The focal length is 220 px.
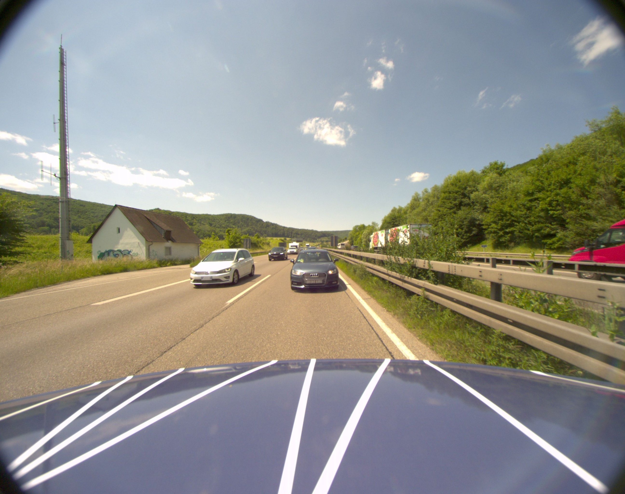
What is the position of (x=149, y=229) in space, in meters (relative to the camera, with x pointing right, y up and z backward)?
(-19.78, 2.35, -26.47)

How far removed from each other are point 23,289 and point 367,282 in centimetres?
1567

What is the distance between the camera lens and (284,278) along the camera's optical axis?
11.6 m

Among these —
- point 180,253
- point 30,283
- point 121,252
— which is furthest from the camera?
point 180,253

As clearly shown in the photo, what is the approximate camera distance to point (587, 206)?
1945cm

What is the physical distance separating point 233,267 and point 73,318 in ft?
15.5

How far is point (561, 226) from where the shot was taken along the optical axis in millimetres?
21820

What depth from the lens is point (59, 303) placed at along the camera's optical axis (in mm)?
7624

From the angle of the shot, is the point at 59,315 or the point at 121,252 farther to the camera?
the point at 121,252

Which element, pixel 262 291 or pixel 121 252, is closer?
pixel 262 291

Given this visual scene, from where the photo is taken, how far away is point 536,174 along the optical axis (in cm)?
2433

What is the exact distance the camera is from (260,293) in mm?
7928

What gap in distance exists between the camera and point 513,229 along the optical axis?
87.1 feet

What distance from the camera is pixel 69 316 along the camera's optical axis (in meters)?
5.85

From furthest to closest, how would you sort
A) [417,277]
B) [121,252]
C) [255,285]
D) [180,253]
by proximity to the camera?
[180,253]
[121,252]
[255,285]
[417,277]

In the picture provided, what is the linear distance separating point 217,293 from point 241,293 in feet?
3.19

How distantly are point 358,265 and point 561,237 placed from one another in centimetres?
2384

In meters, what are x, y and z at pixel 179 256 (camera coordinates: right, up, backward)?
(-18.50, -0.92, -30.15)

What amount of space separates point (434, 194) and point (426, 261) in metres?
52.7

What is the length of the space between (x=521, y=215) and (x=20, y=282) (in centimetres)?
4027

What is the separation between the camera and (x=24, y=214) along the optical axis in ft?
52.7

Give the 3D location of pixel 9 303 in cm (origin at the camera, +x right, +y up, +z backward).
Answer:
(-1136, -200, -819)

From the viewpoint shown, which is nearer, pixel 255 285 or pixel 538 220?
pixel 255 285
